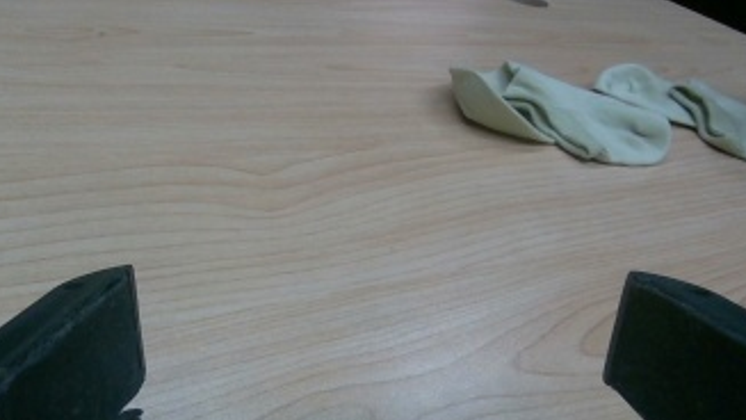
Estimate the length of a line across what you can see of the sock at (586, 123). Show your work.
True span ≈ 12.9 cm
Edge pixels: (455, 79), (664, 150)
Span in the image = √((664 - 455)² + (150 - 79)²) = 221 px
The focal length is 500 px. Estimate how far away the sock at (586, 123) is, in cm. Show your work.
Distance = focal length × true span / span in the image = 500 × 12.9 / 221 = 29.2 cm
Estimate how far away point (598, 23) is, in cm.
49.1
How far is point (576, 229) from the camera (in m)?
0.224
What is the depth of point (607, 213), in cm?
23.8
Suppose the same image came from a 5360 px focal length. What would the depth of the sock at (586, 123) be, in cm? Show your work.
Distance = focal length × true span / span in the image = 5360 × 12.9 / 221 = 312.9 cm
